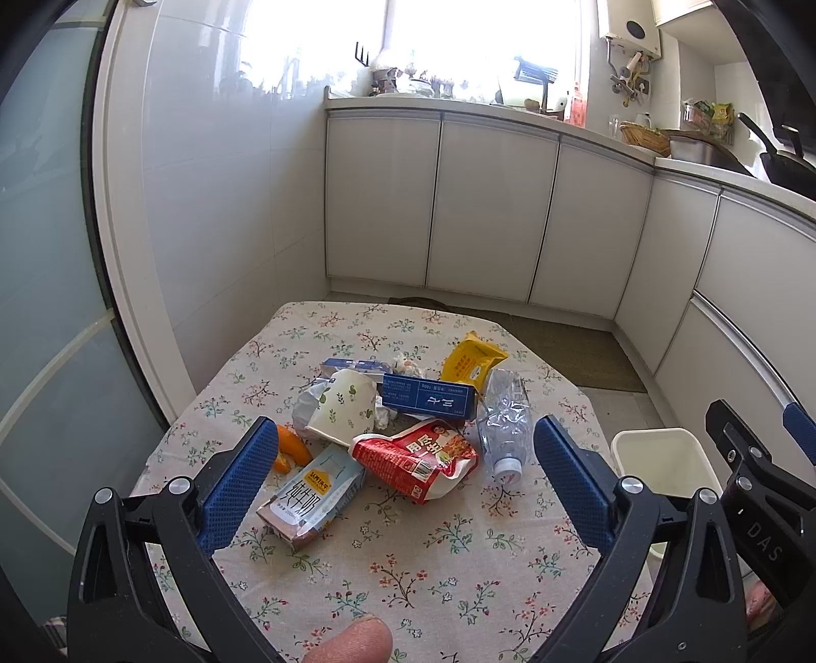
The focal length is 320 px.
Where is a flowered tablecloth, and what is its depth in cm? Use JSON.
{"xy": [408, 576], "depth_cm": 23.3}
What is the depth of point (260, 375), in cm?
45.6
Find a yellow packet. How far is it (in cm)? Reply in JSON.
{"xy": [472, 357], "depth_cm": 48.4}
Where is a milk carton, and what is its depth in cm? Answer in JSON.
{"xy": [311, 497], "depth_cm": 27.7}
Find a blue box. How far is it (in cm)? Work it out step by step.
Location: (428, 398)
Edge pixels: (425, 416), (431, 379)
Span in pixels = √((431 − 425)² + (416 − 379)²) = 37 px
Physical span ≈ 4.4 cm
Distance from the camera = focal length × physical span ÷ span in pixels = 320 × 4.4 ÷ 37 = 38.1 cm
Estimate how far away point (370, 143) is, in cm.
93.1
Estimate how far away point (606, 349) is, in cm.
106.9
